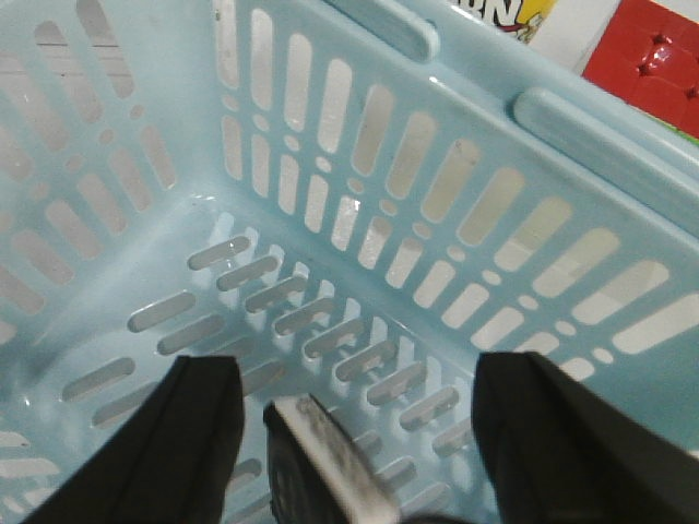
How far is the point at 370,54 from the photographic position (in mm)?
193

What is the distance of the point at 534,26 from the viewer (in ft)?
1.119

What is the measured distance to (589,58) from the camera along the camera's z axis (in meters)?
0.307

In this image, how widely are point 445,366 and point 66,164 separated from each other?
0.727 feet

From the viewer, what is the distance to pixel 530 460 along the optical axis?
0.082m

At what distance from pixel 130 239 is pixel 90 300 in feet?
0.131

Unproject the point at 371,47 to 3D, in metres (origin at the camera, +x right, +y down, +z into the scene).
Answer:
(0.009, -0.071, 0.191)

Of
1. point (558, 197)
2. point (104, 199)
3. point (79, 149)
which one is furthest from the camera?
point (104, 199)

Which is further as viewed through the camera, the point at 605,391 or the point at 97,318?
the point at 97,318

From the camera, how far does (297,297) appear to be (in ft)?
1.053

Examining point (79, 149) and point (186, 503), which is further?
point (79, 149)

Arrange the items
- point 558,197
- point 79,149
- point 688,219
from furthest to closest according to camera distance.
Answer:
point 79,149 > point 558,197 > point 688,219

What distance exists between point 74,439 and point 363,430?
0.147m

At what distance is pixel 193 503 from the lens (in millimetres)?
77

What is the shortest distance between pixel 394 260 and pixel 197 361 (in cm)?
18.6

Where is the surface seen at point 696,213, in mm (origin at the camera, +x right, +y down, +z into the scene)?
(106, -11, 164)

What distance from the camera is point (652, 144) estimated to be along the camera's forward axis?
164 millimetres

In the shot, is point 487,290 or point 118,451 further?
point 487,290

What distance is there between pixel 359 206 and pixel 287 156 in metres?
0.045

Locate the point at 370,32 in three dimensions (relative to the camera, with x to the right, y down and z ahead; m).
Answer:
(0.009, -0.076, 0.189)

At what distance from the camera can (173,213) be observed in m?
0.326

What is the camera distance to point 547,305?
0.772ft

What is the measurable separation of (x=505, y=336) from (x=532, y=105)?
13.8 centimetres
